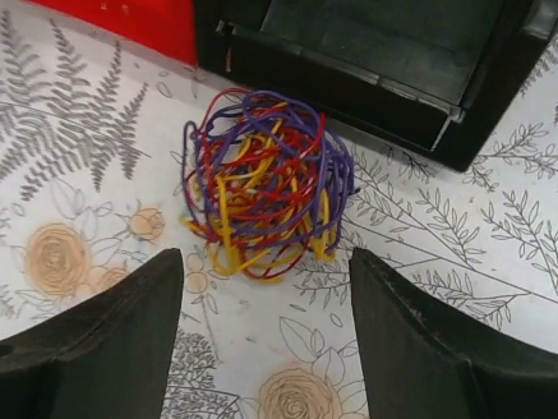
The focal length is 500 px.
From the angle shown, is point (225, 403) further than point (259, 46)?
Yes

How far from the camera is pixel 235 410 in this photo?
248mm

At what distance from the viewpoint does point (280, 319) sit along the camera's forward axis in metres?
0.24

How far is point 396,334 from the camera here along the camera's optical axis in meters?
0.10

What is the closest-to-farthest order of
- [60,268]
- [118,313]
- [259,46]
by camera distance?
1. [118,313]
2. [259,46]
3. [60,268]

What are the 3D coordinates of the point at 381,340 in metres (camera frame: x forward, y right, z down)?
(0.109, 0.022, 0.028)

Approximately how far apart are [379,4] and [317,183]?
8.9cm

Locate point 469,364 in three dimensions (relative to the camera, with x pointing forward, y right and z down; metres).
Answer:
(0.067, 0.025, 0.021)

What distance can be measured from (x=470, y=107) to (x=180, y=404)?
19.4 centimetres

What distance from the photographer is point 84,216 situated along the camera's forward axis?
26.2cm

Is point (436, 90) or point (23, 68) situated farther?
point (23, 68)

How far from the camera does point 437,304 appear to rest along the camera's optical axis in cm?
10.1

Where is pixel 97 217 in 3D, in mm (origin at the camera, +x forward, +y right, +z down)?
(261, -95, 4)

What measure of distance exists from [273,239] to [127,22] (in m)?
0.12

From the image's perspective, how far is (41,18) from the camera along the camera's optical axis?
264mm

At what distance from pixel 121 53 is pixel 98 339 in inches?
8.18

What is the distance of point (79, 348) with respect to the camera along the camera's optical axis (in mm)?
77

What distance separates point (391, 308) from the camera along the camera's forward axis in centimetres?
9.9

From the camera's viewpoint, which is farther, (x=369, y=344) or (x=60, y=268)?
(x=60, y=268)

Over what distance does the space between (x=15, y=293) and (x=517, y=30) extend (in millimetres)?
268

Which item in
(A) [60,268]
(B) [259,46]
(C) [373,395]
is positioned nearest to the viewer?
(C) [373,395]

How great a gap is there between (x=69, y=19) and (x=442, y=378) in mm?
264

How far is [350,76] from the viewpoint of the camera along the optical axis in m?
0.18
